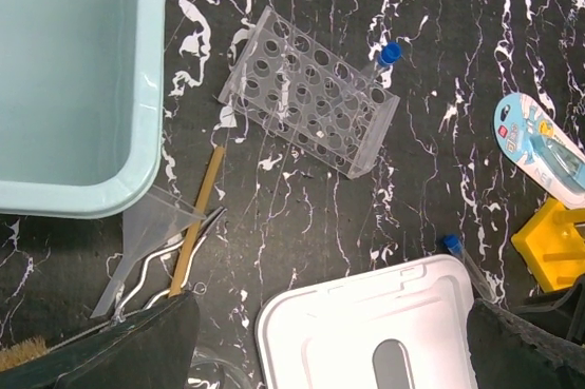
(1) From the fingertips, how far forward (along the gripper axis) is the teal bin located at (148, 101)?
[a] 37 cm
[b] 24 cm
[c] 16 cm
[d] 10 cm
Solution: d
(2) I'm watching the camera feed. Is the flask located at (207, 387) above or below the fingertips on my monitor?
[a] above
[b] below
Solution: b
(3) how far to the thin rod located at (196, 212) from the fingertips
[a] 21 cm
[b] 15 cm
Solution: a
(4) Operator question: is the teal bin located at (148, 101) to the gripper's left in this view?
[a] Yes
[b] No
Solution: a
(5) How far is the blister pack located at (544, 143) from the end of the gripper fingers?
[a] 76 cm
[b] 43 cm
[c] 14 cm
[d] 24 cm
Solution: b
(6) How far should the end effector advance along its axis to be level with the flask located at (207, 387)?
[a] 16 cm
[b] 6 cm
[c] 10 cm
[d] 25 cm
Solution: b
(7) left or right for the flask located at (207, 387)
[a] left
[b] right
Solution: a
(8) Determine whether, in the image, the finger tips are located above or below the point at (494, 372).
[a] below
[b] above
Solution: b
